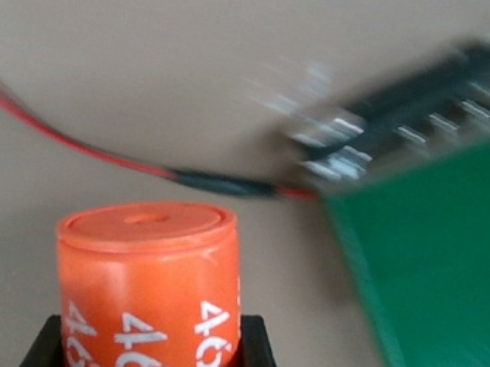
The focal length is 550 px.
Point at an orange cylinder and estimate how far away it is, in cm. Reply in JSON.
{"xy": [147, 271], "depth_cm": 12.1}
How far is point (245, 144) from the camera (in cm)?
29.4
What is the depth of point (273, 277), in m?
0.31
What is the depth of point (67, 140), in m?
0.29
